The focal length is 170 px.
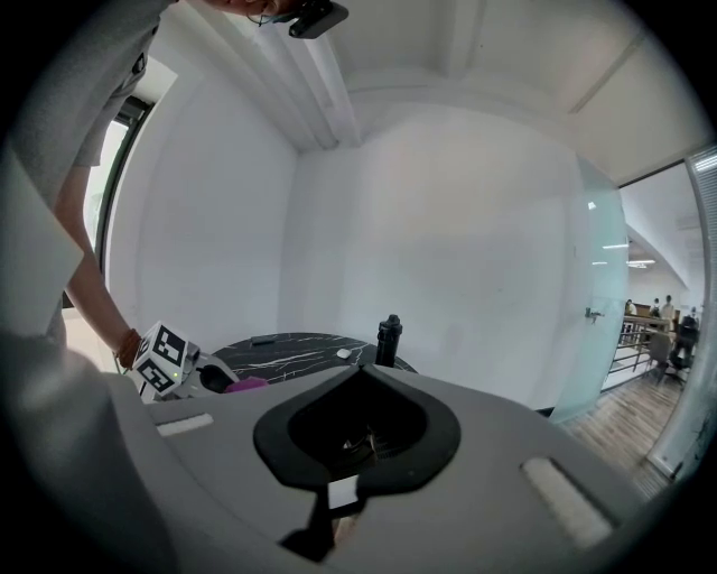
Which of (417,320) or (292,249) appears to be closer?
(417,320)

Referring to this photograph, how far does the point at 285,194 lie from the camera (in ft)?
3.705

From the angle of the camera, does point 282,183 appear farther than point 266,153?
Yes

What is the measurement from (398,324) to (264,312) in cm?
98.5

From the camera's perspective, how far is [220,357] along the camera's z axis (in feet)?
1.599

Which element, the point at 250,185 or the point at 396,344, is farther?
the point at 250,185

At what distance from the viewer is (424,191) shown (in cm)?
97.9

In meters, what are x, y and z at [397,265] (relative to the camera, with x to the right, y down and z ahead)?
(0.219, -0.122, 1.043)

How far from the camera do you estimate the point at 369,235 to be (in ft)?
3.524

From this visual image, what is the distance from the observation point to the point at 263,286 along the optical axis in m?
1.080

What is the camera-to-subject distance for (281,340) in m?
0.741

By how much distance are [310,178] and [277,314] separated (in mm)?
1099

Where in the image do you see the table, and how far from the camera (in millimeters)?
(298, 351), 668 millimeters

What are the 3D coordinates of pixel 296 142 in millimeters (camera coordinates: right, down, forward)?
(-511, -1094, 1028)

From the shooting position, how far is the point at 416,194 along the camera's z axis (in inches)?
39.04

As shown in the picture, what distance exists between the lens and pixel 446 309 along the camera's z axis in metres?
0.991

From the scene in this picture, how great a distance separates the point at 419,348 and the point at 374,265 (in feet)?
2.031

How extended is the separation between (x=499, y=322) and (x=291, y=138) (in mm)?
1959
